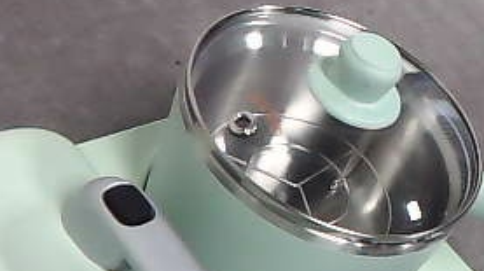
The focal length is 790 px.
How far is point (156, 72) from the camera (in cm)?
57.8
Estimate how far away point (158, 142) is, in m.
0.418
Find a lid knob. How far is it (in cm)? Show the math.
Position in the image: (353, 81)
Edge pixels: (339, 49), (392, 123)
Size in the image = √((392 − 339)² + (123 − 49)²) = 91 px
Physical size ≈ 4.3 cm
Depth = focal length × physical size / size in the image = 790 × 4.3 / 91 = 37.3 cm
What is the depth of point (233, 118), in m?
0.395
